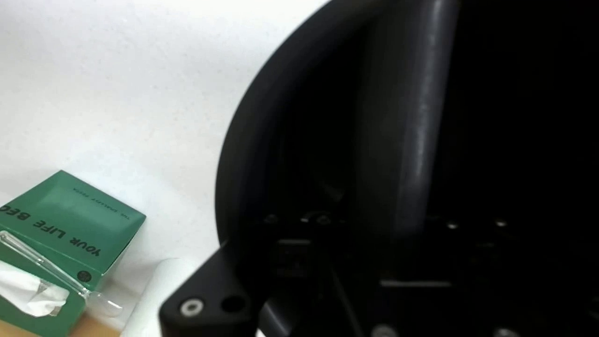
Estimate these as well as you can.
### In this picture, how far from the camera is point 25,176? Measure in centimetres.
The camera is 42.1 centimetres from point 25,176.

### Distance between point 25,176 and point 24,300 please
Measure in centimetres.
About 16.5 centimetres, straight-line.

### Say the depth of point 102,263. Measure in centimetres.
That's 34.9 centimetres.

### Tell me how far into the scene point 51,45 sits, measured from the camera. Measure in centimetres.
Roughly 36.7 centimetres from the viewpoint.

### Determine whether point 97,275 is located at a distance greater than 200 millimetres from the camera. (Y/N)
Y

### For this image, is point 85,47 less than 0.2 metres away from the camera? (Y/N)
N

